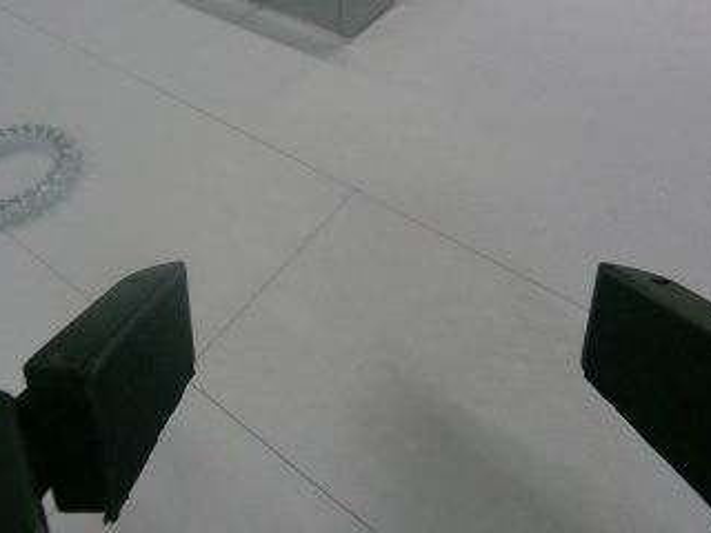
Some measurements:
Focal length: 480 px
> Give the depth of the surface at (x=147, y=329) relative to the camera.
Around 77 mm.
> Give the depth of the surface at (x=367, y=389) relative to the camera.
Around 146 mm.
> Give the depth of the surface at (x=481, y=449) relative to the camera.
Around 136 mm.
